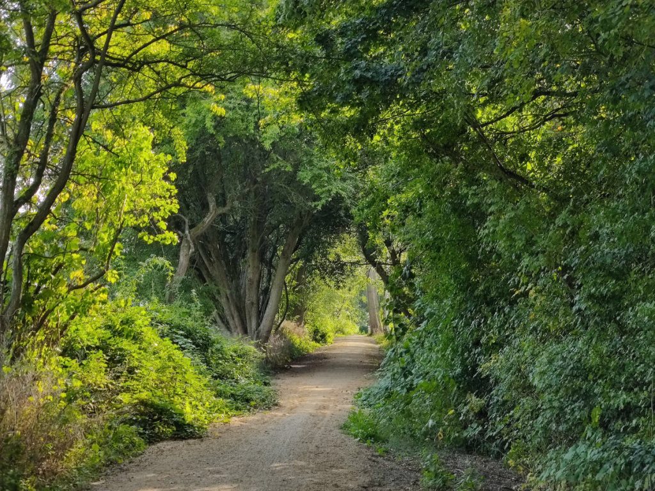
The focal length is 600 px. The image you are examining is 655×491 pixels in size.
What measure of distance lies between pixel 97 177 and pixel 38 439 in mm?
3552

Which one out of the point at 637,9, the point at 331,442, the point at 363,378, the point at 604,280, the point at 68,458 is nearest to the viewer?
the point at 637,9

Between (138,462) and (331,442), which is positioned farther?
(331,442)

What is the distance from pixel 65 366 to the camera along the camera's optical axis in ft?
29.0

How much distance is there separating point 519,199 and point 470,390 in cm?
359

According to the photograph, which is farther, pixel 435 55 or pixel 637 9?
pixel 435 55

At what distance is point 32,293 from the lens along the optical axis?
760cm

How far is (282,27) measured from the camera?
8.13 meters

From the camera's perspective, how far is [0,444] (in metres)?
6.12

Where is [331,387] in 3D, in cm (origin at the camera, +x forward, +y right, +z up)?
(1933, 11, -454)

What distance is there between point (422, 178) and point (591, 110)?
3693 millimetres

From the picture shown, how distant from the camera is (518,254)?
7551mm

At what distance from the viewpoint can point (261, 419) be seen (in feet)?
42.9

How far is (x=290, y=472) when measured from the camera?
25.4 ft

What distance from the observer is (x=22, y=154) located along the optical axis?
696 cm

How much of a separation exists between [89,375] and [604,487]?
23.2 ft

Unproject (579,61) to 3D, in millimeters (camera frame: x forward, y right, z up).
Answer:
(5441, 2277, 1665)

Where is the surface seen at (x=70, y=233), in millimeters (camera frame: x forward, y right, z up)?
(8031, -3429, 158)

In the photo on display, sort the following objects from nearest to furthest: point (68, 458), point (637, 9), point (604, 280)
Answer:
point (637, 9) < point (604, 280) < point (68, 458)

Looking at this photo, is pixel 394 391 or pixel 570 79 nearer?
pixel 570 79

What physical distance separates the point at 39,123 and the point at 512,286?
724cm

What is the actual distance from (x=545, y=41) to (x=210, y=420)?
32.1ft

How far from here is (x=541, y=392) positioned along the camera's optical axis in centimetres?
682
